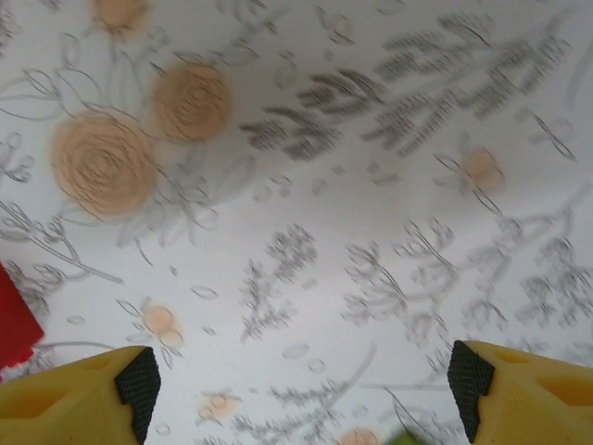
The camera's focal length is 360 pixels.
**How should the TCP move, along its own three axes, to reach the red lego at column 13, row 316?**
Left 11.6 cm, down 2.4 cm and forward 4.6 cm.

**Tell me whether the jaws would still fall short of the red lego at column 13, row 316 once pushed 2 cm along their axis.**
Yes.

